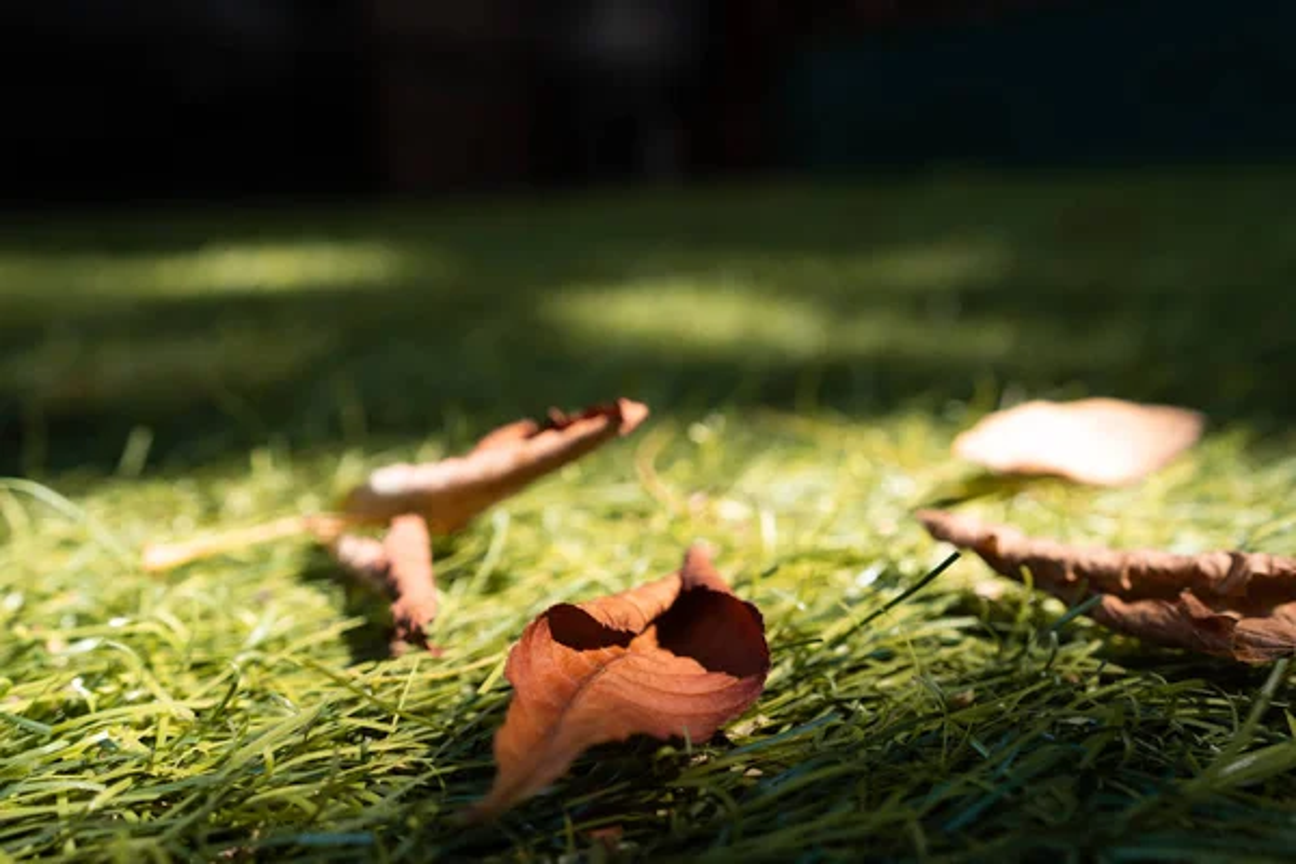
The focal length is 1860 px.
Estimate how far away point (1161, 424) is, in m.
0.392
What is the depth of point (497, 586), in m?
0.361
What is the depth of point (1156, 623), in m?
0.304
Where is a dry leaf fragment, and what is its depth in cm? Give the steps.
Pixel: (437, 482)
Edge pixels: (147, 569), (644, 417)
Span in the image = √((644 - 147)² + (569 - 417)²) = 520 px
Actual span ≈ 10.0 cm
Distance from the camera = focal length · actual span / span in the image = 1860 · 10.0 / 520 = 35.8 cm
